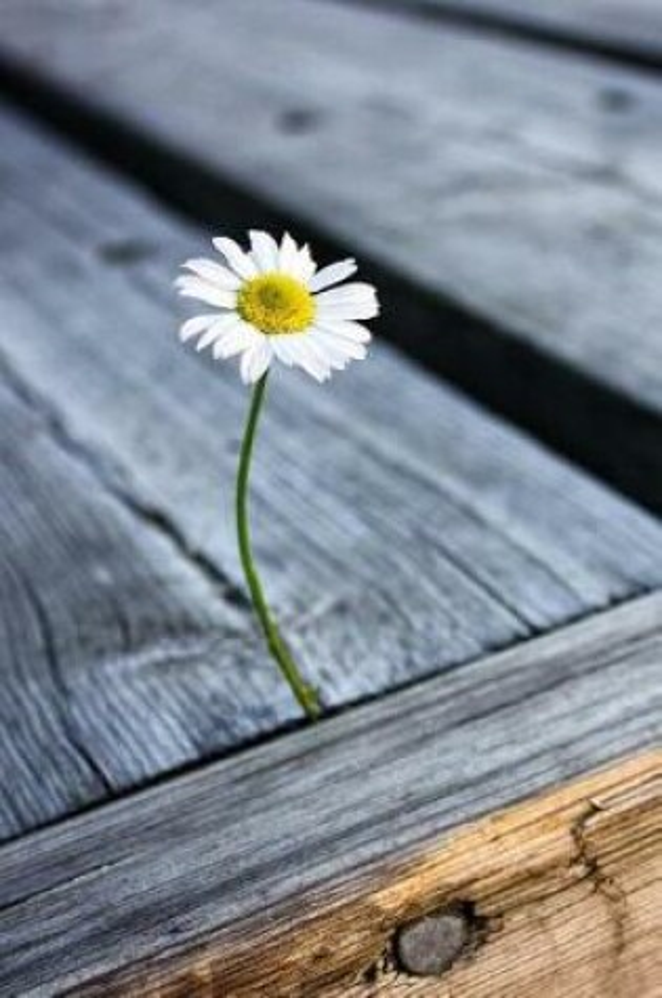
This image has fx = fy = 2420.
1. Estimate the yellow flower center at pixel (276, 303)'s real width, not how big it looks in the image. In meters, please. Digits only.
0.015
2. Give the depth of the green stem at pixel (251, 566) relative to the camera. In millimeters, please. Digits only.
480
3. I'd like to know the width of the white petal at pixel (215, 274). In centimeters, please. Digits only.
0.4
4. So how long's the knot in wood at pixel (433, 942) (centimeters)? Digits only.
1.6
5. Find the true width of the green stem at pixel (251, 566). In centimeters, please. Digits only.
0.2
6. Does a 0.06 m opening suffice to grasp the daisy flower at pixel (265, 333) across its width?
yep
